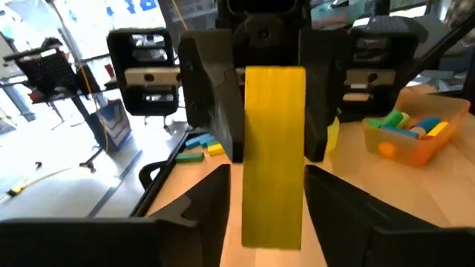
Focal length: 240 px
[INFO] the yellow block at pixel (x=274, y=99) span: 7 centimetres
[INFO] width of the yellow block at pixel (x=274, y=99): 2 centimetres
